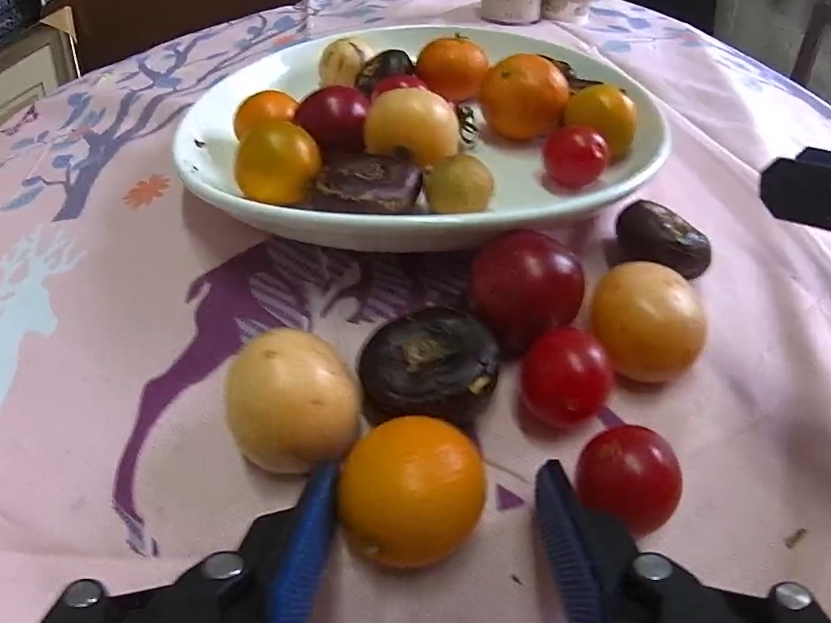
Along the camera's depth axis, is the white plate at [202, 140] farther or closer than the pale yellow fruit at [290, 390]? Farther.
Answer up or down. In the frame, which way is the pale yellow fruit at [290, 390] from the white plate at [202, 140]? Down.
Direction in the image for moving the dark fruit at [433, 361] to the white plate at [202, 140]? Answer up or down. Up.
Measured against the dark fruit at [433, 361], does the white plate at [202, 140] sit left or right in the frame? Left.
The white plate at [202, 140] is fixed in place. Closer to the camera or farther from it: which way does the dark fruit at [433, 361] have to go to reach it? Farther.
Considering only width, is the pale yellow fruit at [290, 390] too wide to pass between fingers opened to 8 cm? No.
